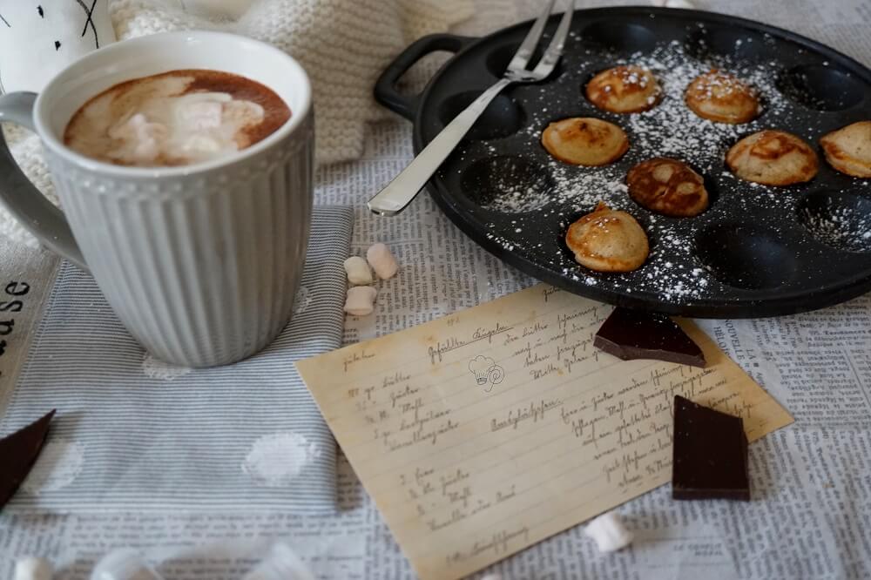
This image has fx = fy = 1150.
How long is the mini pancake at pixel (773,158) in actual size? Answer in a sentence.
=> End to end, the mini pancake at pixel (773,158) spans about 0.041 metres.
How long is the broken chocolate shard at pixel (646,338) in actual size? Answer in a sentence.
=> End to end, the broken chocolate shard at pixel (646,338) spans about 0.043 metres.
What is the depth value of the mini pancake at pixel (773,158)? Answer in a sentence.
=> In this image, the depth of the mini pancake at pixel (773,158) is roughly 0.507 metres.
